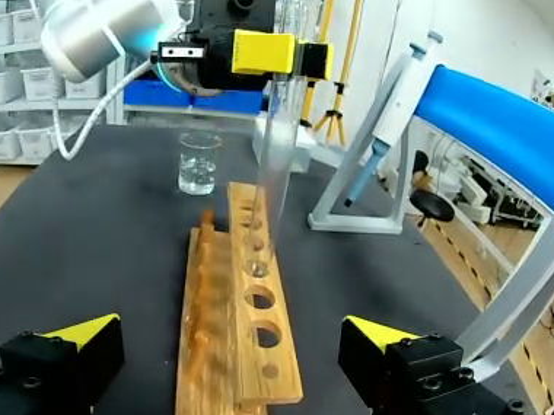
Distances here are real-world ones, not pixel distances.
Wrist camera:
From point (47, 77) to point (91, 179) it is 68 in.
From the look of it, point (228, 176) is 21 in from the camera.
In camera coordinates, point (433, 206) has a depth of 67 in.
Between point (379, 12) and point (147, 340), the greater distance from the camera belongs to point (379, 12).
